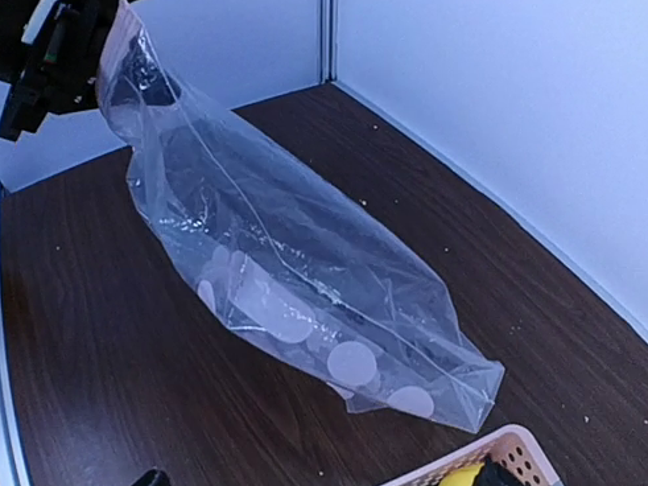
Input: Checking: how far is the spot at column 133, row 301 from my camera right now?
A: 69.0 inches
B: 20.0 inches
C: 10.8 inches
D: 37.1 inches
Output: B: 20.0 inches
Input: Can you tell how far the spot at column 153, row 466 is from the camera?
A: 29.4 inches
B: 20.7 inches
C: 14.6 inches
Output: C: 14.6 inches
Input: Give me the direct distance from the spot at column 378, row 118 to the spot at column 157, row 28.
A: 32.7 inches
B: 62.2 inches
C: 17.2 inches
Output: C: 17.2 inches
Input: distance from the spot at column 74, row 363 to the spot at column 601, row 299?
A: 54.4 inches
B: 26.1 inches
Output: B: 26.1 inches
Input: The spot at column 17, row 160 from the spot at column 133, row 301, distance?
A: 11.5 inches
B: 17.8 inches
C: 7.4 inches
Output: B: 17.8 inches
